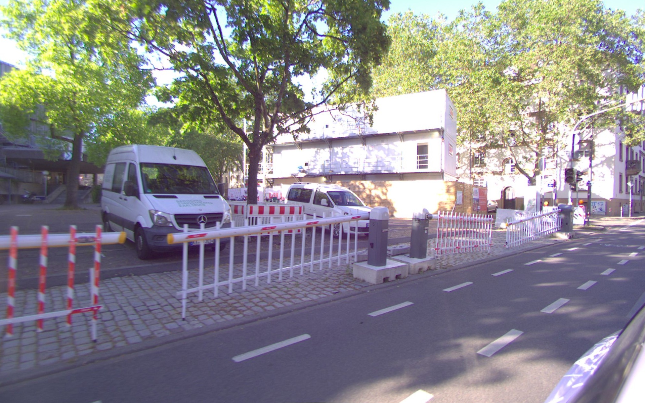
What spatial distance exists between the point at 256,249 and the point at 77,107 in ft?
46.0

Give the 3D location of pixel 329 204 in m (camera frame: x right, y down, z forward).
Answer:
(0.38, 0.21, 11.84)

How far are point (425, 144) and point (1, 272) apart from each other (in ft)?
78.5

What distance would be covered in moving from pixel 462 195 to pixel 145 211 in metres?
20.1

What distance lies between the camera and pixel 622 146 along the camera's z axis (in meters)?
33.7

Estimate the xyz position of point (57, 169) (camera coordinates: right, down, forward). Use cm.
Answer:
(-3108, -329, 3974)

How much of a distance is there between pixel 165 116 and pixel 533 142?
1584 inches

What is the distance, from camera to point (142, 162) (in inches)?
303

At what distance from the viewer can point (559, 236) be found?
48.5 ft

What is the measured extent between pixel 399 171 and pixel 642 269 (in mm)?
16624

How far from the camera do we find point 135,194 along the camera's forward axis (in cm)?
744

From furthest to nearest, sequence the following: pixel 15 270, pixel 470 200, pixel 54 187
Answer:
pixel 54 187, pixel 470 200, pixel 15 270

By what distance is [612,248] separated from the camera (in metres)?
10.9

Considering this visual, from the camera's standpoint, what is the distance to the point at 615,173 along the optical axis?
32.4m

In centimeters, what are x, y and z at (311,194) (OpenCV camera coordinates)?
(-24, -13, 1269)

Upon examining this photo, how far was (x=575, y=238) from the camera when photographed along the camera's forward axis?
14.4m

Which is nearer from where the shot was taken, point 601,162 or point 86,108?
point 86,108

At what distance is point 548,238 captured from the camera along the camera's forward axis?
45.1 ft

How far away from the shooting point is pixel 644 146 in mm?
43839

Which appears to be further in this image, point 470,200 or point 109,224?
point 470,200

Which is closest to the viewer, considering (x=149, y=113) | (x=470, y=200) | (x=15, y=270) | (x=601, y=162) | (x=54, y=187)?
(x=15, y=270)

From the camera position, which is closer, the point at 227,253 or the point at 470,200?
the point at 227,253

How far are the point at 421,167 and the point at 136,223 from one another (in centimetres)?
1927
